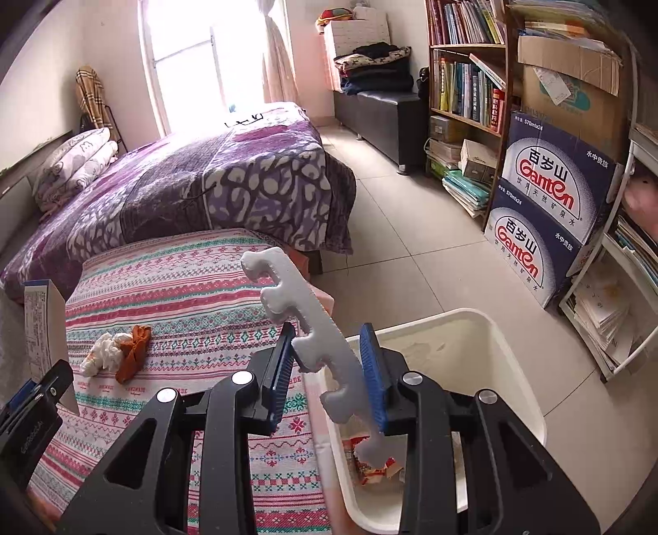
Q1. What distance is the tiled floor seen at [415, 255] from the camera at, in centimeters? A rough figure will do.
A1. Maybe 76 cm.

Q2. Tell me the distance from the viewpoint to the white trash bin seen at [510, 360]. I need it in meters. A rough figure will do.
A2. I'd estimate 0.23 m.

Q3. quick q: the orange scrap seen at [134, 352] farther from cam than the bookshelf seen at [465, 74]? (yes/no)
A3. No

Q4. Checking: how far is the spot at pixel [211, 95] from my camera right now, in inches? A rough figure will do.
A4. The depth is 74 in.

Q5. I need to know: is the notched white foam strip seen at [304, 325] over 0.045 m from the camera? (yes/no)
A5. Yes

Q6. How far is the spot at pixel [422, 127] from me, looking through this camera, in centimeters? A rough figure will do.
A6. 99 cm or so.

